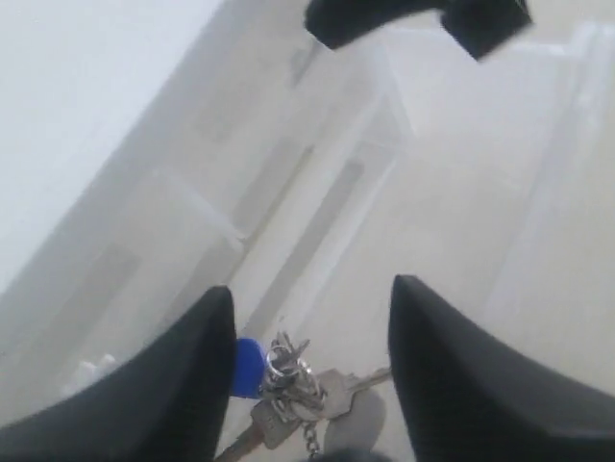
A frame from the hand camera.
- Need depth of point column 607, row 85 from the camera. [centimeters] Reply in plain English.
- The depth of point column 607, row 85 is 35.9 cm.
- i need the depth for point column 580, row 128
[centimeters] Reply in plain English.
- Point column 580, row 128 is at a depth of 35.4 cm.
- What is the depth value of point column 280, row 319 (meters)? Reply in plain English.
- The range from the camera to point column 280, row 319 is 0.376 m.
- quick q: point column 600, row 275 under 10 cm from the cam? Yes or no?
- no
